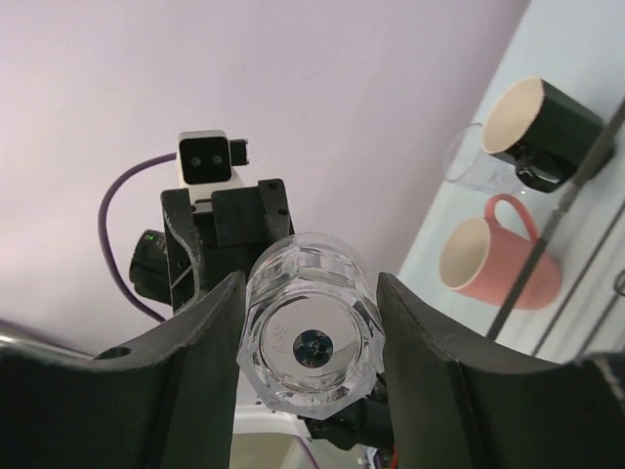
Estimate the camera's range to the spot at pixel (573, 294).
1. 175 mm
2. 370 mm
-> 2
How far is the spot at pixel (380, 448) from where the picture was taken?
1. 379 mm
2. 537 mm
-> 2
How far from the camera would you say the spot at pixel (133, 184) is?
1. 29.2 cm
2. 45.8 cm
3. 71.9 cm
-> 3
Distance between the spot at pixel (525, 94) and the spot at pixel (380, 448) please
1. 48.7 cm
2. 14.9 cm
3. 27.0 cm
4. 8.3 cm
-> 1
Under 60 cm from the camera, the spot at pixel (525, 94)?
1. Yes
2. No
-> 1
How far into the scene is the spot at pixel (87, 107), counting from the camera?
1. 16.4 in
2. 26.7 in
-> 2
